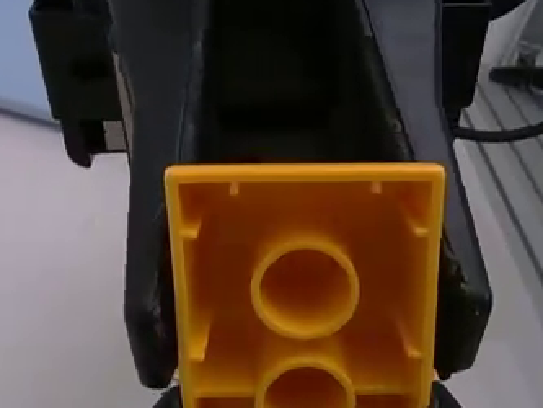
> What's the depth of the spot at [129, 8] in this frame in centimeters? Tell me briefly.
Around 10.5 cm.
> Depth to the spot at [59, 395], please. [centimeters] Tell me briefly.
Roughly 29.8 cm from the viewpoint.
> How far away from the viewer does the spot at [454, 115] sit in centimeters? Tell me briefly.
Estimated at 16.6 cm.
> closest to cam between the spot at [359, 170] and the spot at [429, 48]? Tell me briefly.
The spot at [359, 170] is the nearer one.
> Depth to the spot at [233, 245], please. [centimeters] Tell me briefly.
It's about 7.8 cm away.
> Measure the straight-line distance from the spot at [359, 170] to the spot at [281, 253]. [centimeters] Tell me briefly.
1.3 cm or so.
